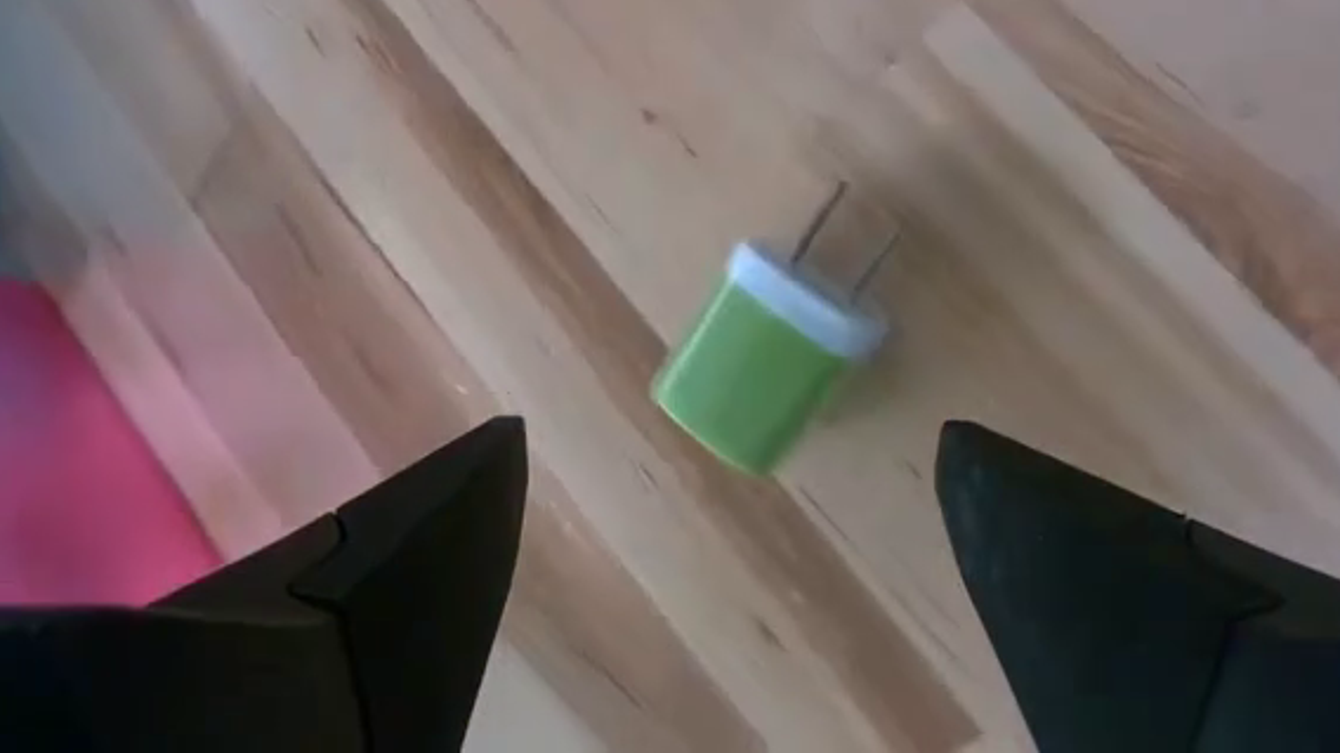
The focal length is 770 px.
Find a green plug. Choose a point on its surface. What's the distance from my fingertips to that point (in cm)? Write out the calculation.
Where the fingertips would meet: at (734, 468), depth ~ 11.0 cm
Green plug: at (770, 359), depth ~ 13.0 cm
Ahead = object depth - fingertip depth = 13.0 - 11.0 = 2.0 cm
Right of the fingertips ~ 0.8 cm
Down from the fingertips ~ -1.5 cm
Total distance = sqrt(ahead**2 + right**2 + down**2) = sqrt(2.0**2 + 0.8**2 + (-1.5)**2) = 2.6 cm
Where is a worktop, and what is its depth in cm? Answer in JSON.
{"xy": [1084, 119], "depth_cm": 13.2}
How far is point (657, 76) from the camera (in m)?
0.16
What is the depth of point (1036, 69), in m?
0.13
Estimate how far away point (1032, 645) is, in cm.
8.4
